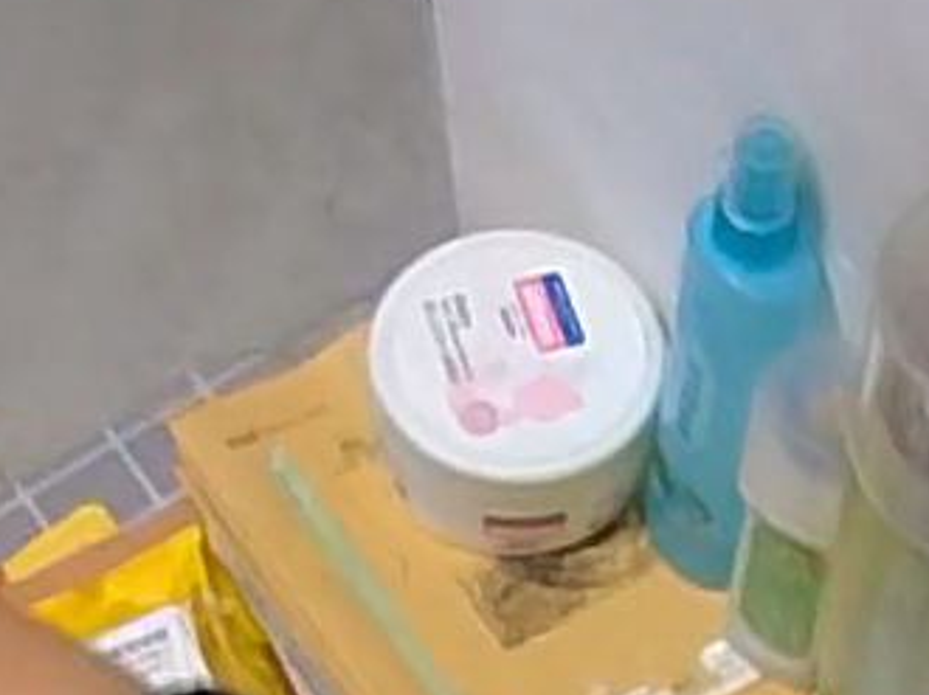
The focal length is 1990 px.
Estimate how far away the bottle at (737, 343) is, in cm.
58.4
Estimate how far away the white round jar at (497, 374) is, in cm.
65.9
